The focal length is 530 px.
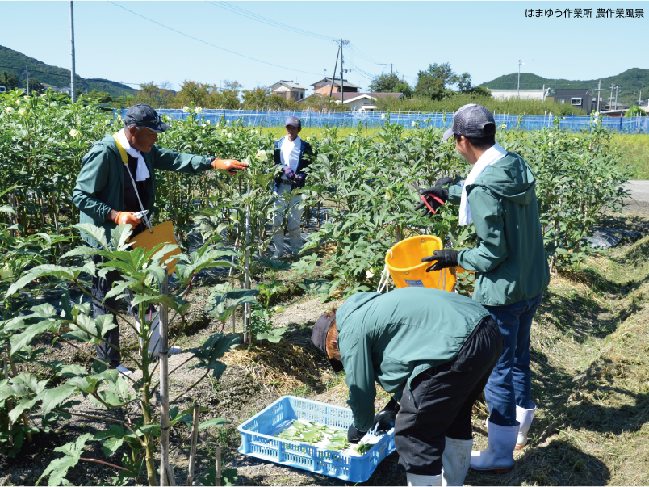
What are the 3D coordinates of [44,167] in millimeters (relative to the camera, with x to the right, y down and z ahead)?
(-2508, -680, 4783)

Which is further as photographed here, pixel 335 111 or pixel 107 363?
pixel 335 111

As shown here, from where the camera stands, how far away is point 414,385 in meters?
1.97

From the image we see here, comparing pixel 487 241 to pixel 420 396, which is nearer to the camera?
pixel 420 396

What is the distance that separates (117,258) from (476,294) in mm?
1666

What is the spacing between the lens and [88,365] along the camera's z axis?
11.9 feet

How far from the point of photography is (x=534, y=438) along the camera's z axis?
3.05 m

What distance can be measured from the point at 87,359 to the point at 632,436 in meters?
3.42

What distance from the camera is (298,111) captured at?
4050 centimetres

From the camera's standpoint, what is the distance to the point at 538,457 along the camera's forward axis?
2.77m

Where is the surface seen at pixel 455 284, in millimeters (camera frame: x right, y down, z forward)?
(844, 265, 3439)

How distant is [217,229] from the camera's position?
287 cm

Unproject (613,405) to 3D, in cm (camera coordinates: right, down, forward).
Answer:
(178, 100, 330)

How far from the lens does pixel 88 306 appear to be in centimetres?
164

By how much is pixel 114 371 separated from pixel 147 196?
1740 millimetres

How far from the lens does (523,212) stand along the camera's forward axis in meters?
2.37

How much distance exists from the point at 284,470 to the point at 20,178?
3.45 m

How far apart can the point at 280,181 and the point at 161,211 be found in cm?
133

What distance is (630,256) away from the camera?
6.92 metres

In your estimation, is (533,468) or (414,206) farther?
(414,206)

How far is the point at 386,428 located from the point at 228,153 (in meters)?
4.12

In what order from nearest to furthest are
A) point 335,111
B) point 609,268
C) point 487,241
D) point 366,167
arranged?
point 487,241, point 366,167, point 609,268, point 335,111

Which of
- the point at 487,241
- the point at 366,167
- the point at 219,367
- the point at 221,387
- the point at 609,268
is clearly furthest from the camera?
the point at 609,268
